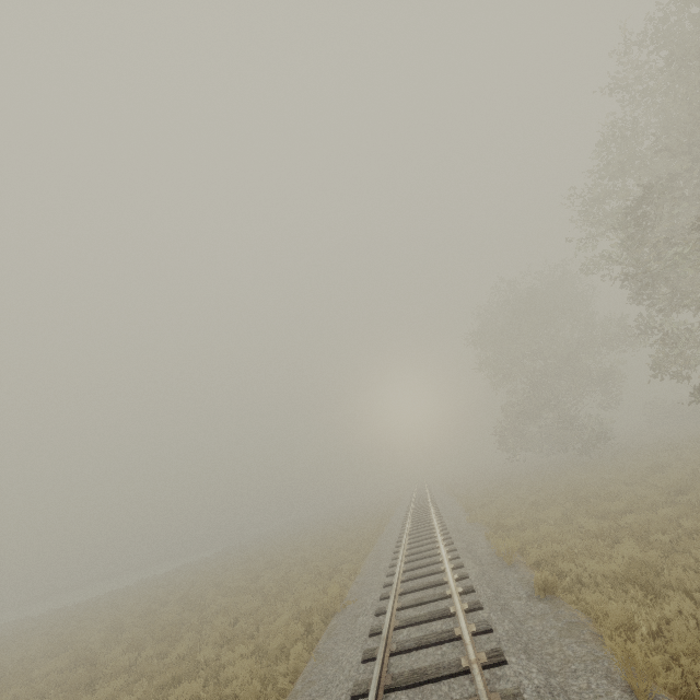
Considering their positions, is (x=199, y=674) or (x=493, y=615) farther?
(x=199, y=674)

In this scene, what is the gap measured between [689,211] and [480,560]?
20.5m

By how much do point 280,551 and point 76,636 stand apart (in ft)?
41.7

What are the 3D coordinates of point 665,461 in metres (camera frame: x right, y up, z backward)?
(16.71, -5.88, -18.53)

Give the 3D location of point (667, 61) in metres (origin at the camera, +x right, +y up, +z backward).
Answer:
(10.89, 9.87, -11.99)

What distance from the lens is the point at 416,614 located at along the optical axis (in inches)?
316

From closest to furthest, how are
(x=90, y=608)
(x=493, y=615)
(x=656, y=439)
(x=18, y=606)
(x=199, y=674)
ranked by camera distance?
(x=493, y=615) → (x=199, y=674) → (x=90, y=608) → (x=656, y=439) → (x=18, y=606)

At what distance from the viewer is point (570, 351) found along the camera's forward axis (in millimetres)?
31750

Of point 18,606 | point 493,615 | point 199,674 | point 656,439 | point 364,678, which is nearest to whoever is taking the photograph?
point 364,678

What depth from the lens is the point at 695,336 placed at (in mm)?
16125

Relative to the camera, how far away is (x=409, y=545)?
1538cm

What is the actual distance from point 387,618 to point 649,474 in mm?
17048

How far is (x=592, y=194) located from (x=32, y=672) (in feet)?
107

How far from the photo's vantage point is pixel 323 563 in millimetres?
16469

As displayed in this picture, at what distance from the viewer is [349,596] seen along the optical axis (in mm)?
11281

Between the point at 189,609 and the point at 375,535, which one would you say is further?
the point at 375,535

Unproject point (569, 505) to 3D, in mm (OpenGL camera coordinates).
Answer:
(9722, -6909, -15516)

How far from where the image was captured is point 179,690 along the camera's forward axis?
7645mm

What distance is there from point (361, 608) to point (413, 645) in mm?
3858

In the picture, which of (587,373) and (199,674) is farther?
(587,373)

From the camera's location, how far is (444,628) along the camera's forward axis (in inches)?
274
